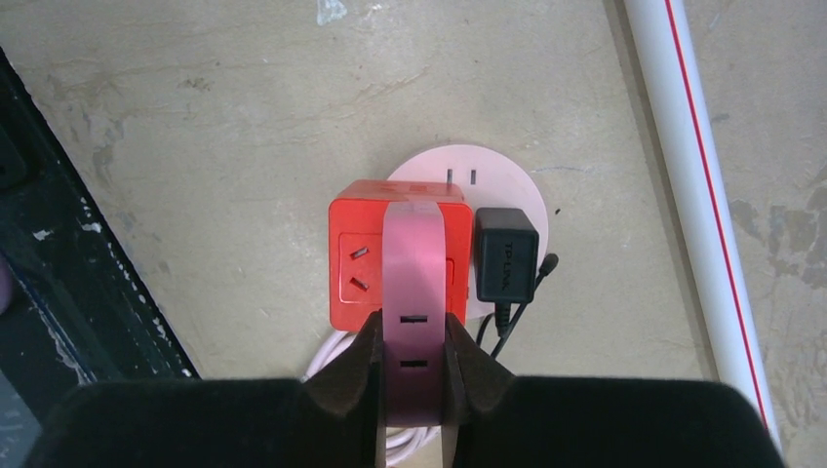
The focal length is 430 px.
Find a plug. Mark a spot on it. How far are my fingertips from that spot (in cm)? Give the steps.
Where the fingertips would meet: pixel (416, 315), depth ≈ 14.8 cm
Plug: pixel (506, 238), depth ≈ 18.5 cm
Ahead = object depth - fingertip depth = 18.5 - 14.8 = 3.7 cm
Right of the fingertips ≈ 3.9 cm
Down from the fingertips ≈ -2.7 cm
Total distance = sqrt(ahead^2 + right^2 + down^2) = sqrt(3.7^2 + 3.9^2 + (-2.7)^2) = 6.0 cm
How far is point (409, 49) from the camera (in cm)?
23.7
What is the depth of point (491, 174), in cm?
22.8
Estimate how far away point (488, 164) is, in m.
0.227
